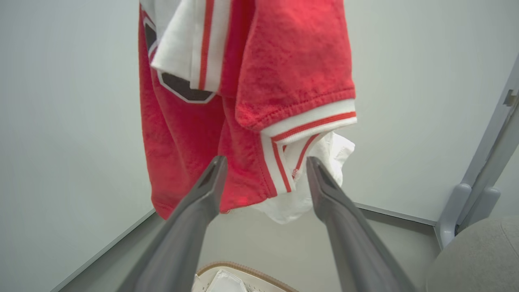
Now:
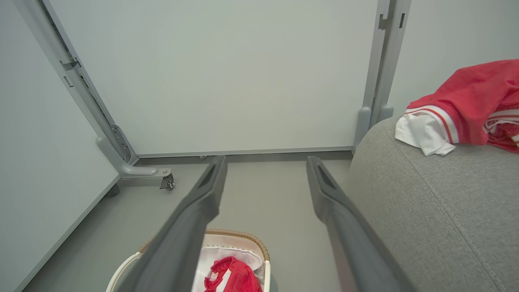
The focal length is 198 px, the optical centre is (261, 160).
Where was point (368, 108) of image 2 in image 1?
[468, 186]
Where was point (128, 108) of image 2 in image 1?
hidden
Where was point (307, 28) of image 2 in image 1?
[415, 90]
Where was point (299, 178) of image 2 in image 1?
hidden
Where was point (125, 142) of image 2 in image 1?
hidden
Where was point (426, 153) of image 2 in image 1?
out of view
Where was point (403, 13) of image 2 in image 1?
out of view
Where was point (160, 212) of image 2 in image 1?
[214, 231]
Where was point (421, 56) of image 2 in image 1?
out of view
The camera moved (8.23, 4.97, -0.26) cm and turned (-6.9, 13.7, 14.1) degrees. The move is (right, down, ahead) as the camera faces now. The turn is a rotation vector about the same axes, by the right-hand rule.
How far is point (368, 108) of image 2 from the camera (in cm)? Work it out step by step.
Match in image 1: (468, 186)
Lens distortion: too large to triangulate
Depth by eye ~ 67.5 cm
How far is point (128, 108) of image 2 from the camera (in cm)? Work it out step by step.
Match in image 1: hidden, so can't triangulate
Depth by eye ~ 79.9 cm
